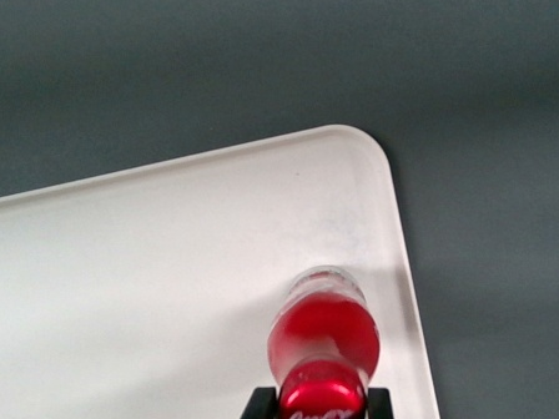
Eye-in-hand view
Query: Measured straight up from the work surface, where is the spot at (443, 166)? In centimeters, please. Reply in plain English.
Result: Relative to the work surface, the height of the spot at (443, 166) is 0 centimetres.
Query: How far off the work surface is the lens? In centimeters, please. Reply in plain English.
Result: The lens's height over the work surface is 32 centimetres.
